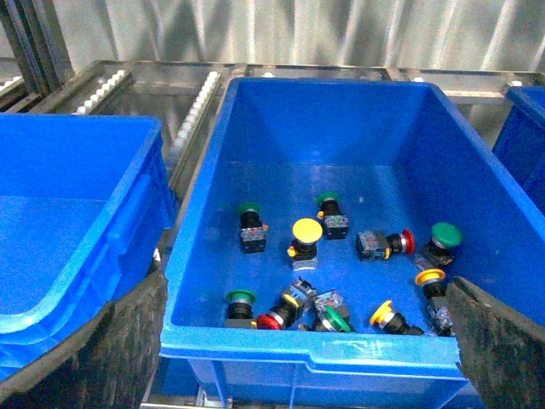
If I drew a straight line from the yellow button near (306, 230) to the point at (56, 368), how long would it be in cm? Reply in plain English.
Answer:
Approximately 43.2cm.
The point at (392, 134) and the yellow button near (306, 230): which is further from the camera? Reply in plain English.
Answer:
It's the point at (392, 134).
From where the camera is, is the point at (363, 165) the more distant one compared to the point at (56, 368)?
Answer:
yes
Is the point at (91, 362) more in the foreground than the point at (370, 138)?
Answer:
yes
